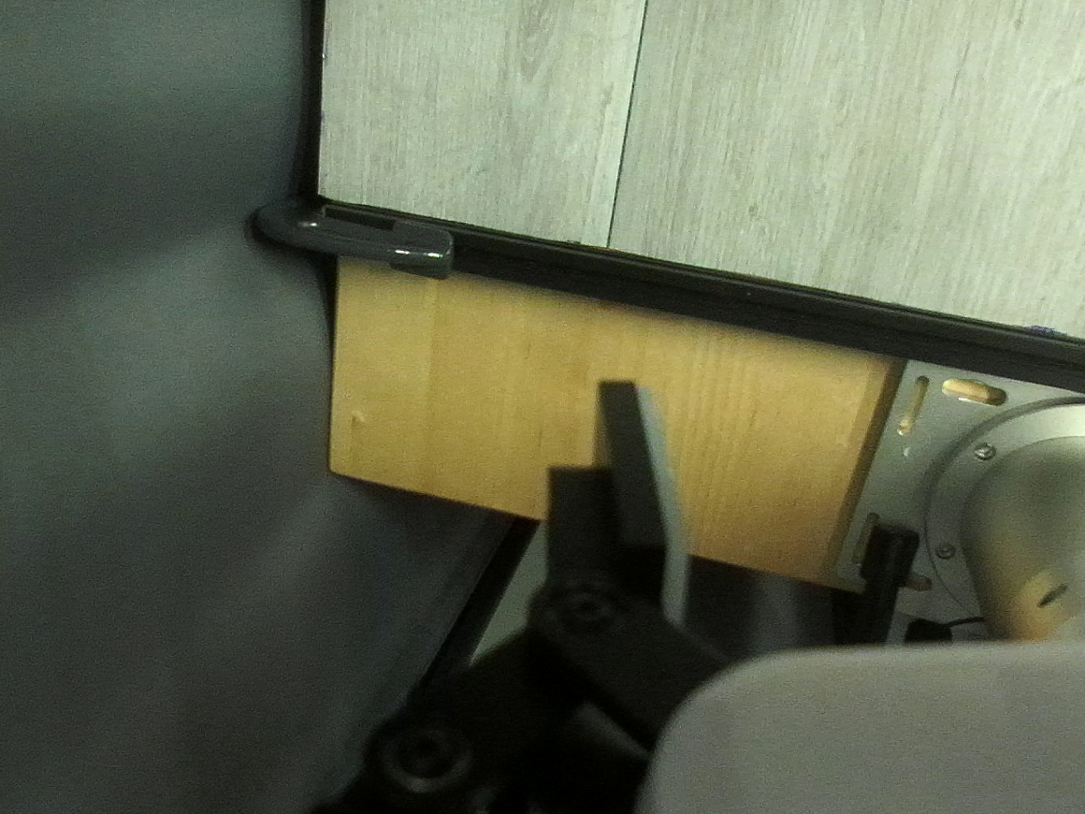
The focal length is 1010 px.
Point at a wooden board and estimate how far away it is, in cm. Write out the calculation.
Position in the image: (474, 357)
Endpoints: (335, 357), (861, 472)
Size in the image = sqrt((861 - 335)^2 + (472 - 357)^2) = 538 px
Physical size: about 28.9 cm
Distance from the camera = focal length * physical size / size in the image = 1010 * 28.9 / 538 = 54.3 cm
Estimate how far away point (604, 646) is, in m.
0.10
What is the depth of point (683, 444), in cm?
53.1
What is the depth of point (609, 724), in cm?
9.7
